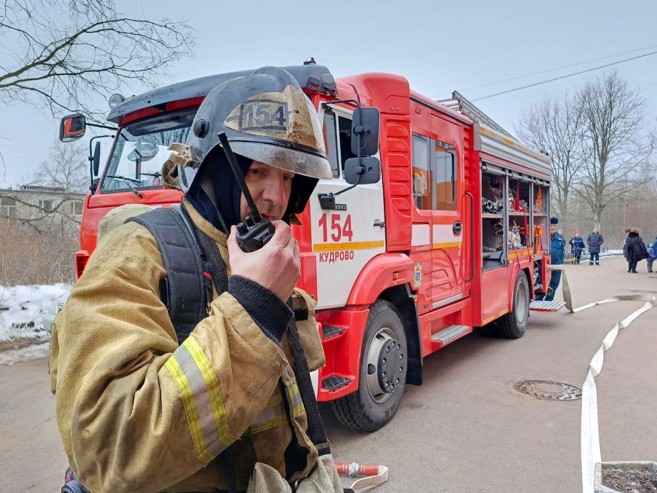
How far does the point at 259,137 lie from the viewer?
126cm

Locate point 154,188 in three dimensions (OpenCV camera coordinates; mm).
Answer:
(-1406, -472, 3809)

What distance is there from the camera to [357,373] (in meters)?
3.74

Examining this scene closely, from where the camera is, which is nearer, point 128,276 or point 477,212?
point 128,276

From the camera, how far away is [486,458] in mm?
3592

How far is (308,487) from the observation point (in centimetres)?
129

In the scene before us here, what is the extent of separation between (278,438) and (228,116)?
0.90 meters

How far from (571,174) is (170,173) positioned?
33.0 m

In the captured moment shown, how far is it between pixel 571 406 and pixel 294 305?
13.9 ft

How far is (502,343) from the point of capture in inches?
294

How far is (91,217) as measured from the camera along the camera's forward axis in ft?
13.3

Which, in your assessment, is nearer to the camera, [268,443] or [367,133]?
[268,443]

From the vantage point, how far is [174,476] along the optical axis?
2.99 feet

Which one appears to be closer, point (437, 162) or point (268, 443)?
point (268, 443)

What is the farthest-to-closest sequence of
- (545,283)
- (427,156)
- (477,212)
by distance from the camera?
(545,283)
(477,212)
(427,156)

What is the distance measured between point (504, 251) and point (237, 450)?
6.33 m

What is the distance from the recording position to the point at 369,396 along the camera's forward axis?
3.98 meters

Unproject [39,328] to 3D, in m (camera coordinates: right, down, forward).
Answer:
(-4.56, 1.29, 7.41)

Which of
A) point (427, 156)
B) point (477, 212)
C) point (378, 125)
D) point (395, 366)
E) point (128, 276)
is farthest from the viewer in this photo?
point (477, 212)

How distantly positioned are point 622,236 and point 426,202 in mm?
42696

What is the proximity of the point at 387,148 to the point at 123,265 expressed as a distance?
11.4 feet

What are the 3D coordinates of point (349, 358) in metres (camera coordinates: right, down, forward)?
(0.16, 0.88, 3.69)

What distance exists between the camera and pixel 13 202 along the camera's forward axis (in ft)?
28.2
